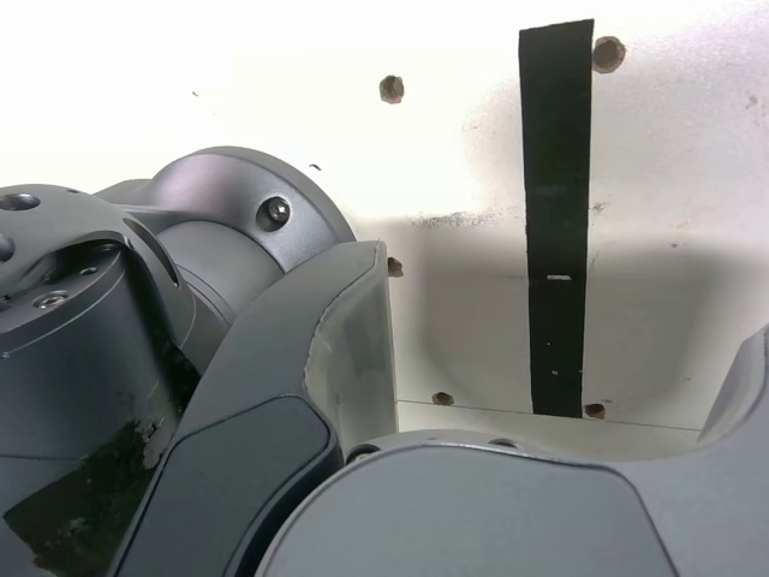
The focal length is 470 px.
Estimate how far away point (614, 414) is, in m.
0.192
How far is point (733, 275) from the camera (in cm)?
15.0
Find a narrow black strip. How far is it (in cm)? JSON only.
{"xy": [554, 53], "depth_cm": 13.4}
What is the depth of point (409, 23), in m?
0.142
